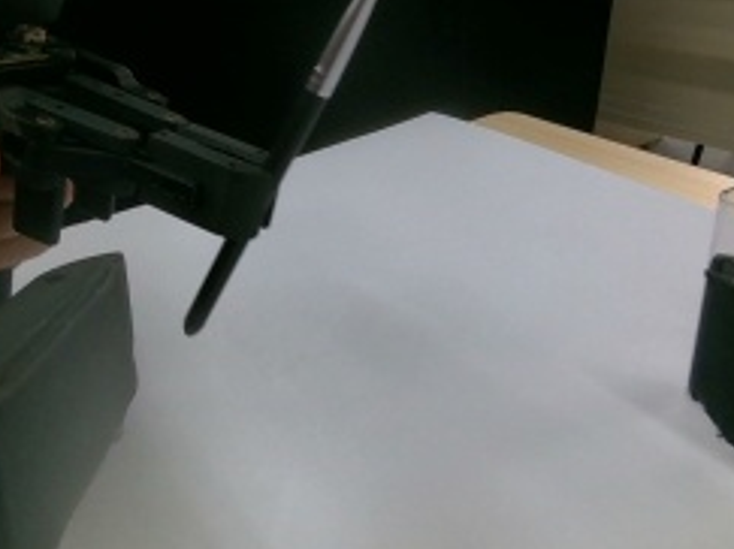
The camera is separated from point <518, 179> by 515 mm.
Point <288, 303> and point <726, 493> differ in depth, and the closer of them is point <726, 493>.
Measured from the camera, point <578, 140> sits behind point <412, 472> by 348 mm.
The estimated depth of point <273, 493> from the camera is 280 mm.
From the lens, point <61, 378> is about 73 mm away.
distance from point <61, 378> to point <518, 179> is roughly 476 mm
